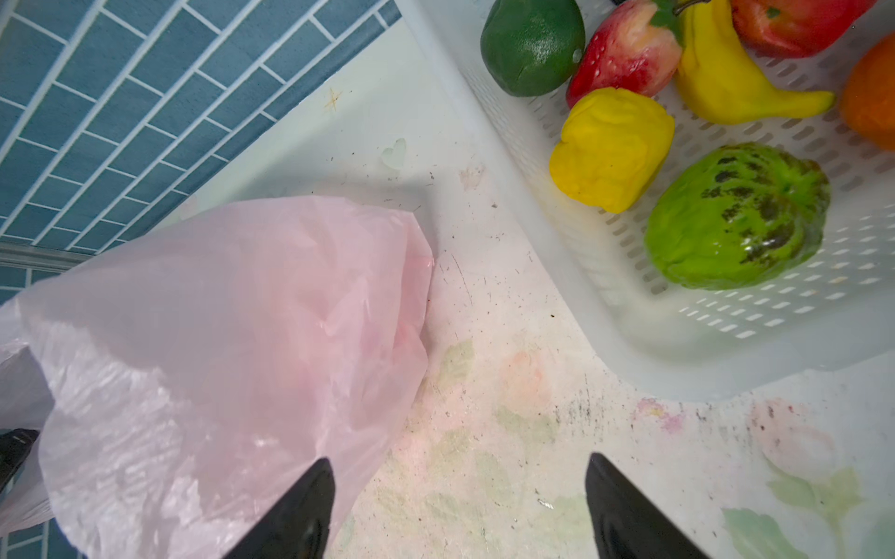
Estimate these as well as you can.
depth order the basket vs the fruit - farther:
fruit
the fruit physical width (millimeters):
62
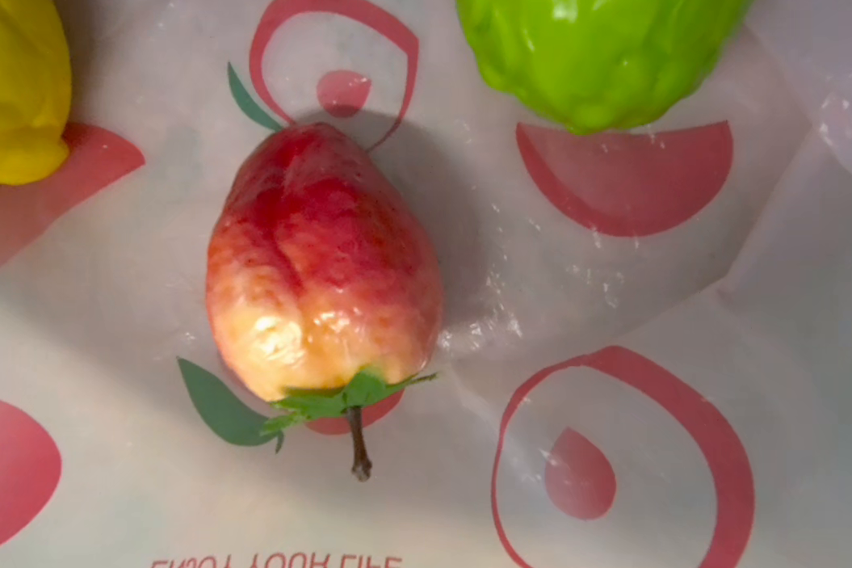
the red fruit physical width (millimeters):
55
